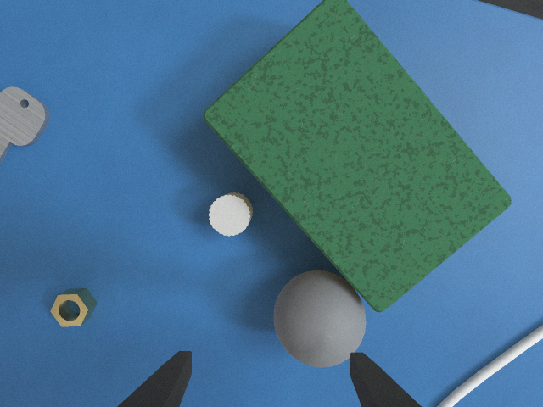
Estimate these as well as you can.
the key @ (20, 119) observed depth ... 15.4 cm
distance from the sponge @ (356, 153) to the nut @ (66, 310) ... 15.8 cm
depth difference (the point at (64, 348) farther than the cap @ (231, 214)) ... 2.5 cm
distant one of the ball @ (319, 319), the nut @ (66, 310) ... The nut
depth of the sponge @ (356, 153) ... 12.3 cm
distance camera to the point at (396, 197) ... 12.4 cm
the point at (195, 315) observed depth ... 16.6 cm
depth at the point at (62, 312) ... 15.9 cm
